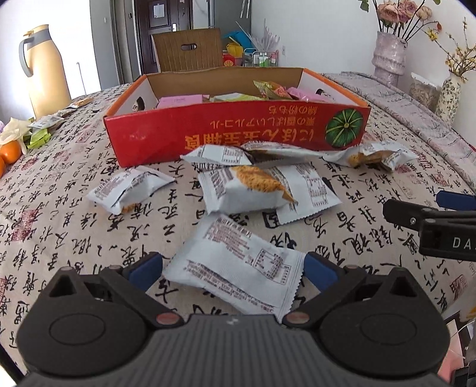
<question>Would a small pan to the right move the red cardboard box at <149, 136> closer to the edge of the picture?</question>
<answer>Yes</answer>
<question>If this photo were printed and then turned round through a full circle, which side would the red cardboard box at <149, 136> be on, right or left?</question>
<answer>Left</answer>
